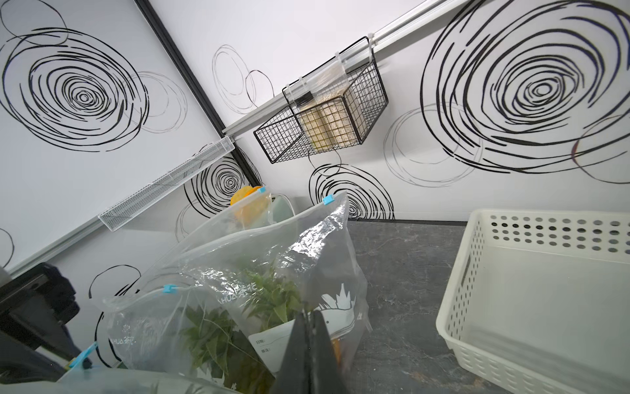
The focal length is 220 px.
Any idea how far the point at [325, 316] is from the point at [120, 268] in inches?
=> I get 28.0 inches.
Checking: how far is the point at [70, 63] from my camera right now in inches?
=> I'd estimate 24.6 inches.
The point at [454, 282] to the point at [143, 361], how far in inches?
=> About 18.7 inches.
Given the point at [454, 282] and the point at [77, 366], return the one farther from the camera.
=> The point at [454, 282] is deeper.
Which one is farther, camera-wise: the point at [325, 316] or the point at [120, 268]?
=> The point at [120, 268] is farther.
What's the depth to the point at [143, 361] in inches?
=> 12.7 inches or so.
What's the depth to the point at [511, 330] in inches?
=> It's about 12.7 inches away.
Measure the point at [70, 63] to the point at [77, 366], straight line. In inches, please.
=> The distance is about 31.9 inches.
